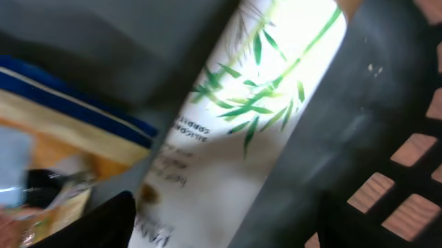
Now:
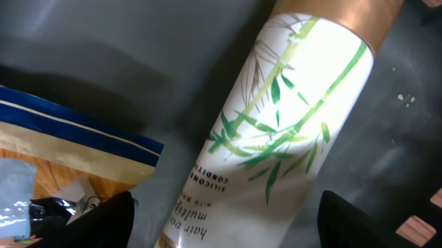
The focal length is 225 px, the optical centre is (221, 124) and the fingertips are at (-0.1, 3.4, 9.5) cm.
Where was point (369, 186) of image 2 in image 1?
[340, 149]
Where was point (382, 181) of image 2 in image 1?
[352, 145]
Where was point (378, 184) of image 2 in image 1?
[349, 147]
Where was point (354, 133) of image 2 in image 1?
[327, 102]
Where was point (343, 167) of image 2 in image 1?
[314, 132]
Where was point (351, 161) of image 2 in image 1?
[324, 127]
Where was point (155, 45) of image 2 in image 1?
[140, 13]
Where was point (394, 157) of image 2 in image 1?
[363, 123]
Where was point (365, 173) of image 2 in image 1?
[337, 138]
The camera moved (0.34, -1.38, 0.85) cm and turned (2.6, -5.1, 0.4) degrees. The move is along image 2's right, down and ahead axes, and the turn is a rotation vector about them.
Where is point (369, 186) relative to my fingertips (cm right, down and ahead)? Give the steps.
Same point in image 1: (340, 149)
Lens distortion: small
Corrected for the turn = (340, 149) rotated by (-2.6, 5.1, -0.4) degrees = (368, 160)
Disparity in y = 160 − 186 = -26 px
Pixels from centre = 160 − 124 = 36 px
Depth = (focal length × move down − pixels from centre × move ahead) ÷ disparity = (225 × (-1.38) − 36 × 0.85) ÷ (-26) = (-310.5 − 30.6) ÷ (-26) = -341.1 ÷ (-26) = 13.1 cm
Right of the camera = (x − centre x) × depth ÷ focal length = (369 − 221) × 13.1 ÷ 225 = 8.6 cm
Down from the camera = (y − centre y) × depth ÷ focal length = (186 − 124) × 13.1 ÷ 225 = 3.6 cm
Offset = (right, down, depth) − fingertips = (8.6, 3.6, 13.1) − (-0.1, 3.4, 9.5) = (8.7, 0.2, 3.6) cm
Between the fingers? no
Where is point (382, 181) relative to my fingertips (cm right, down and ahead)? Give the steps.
Same point in image 1: (352, 145)
Lens distortion: small
Corrected for the turn = (352, 145) rotated by (-2.6, 5.1, -0.4) degrees = (381, 156)
Disparity in y = 156 − 181 = -25 px
Pixels from centre = 156 − 124 = 32 px
Depth = (focal length × move down − pixels from centre × move ahead) ÷ disparity = (225 × (-1.38) − 32 × 0.85) ÷ (-25) = (-310.5 − 27.2) ÷ (-25) = -337.7 ÷ (-25) = 13.5 cm
Right of the camera ≈ 9.8 cm
Down from the camera ≈ 3.5 cm
Offset = (right, down, depth) − fingertips = (9.8, 3.5, 13.5) − (-0.1, 3.4, 9.5) = (9.9, 0.1, 4.0) cm
Between the fingers? no
